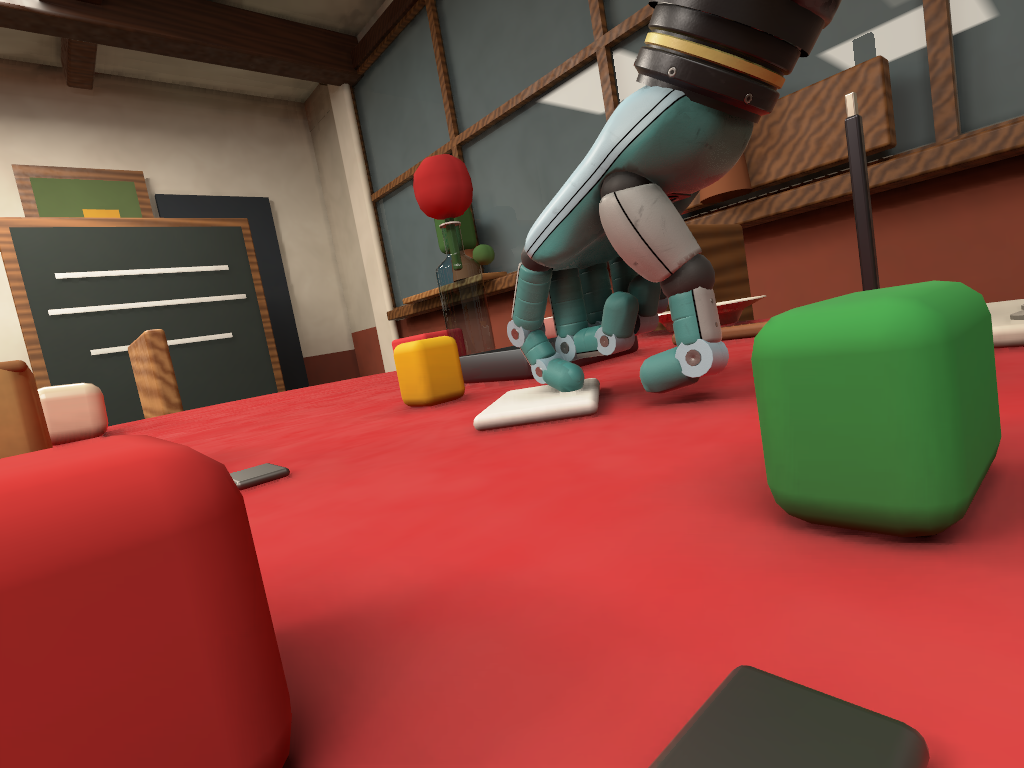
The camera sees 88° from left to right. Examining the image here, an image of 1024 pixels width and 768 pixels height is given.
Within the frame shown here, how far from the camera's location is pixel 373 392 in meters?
0.651

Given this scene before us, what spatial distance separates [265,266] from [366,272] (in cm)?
88.6

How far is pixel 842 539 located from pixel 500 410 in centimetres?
17.7

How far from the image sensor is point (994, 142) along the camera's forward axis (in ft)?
4.611

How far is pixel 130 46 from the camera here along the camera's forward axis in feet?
10.097

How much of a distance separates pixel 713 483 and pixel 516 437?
0.108 metres

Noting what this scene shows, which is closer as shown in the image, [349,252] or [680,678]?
[680,678]

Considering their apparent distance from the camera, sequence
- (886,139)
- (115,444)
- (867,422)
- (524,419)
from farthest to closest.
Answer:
(886,139) > (524,419) > (867,422) > (115,444)

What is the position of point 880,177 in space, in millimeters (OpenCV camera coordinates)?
(1115, -625, 1601)

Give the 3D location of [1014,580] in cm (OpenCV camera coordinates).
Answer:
(6.8, 2.7, 7.2)

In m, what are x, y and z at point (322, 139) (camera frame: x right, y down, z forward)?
(-1.629, -2.102, 4.549)

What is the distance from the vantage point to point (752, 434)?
16.6cm

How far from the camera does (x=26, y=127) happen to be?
3466 mm

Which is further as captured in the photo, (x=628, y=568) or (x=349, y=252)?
(x=349, y=252)

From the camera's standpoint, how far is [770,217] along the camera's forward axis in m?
1.886

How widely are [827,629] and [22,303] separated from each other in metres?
3.961

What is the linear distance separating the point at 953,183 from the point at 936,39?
1.341 ft

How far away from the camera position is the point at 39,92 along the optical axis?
3515 millimetres

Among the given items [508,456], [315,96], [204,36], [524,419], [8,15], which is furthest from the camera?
[315,96]

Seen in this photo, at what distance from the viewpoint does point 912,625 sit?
66mm

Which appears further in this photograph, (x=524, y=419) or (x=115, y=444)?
(x=524, y=419)

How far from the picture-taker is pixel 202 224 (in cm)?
348.8

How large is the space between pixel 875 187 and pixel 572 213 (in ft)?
6.013
